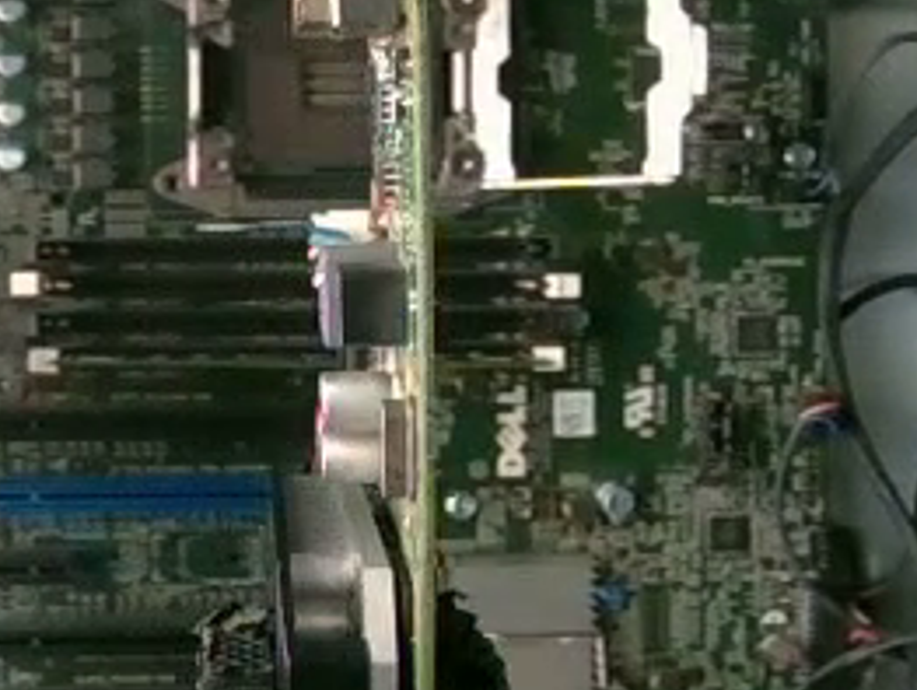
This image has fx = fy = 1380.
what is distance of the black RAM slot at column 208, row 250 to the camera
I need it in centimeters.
39.0 cm
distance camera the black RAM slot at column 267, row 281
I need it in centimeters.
38.9 cm
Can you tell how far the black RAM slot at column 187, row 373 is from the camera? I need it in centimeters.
39.1 cm
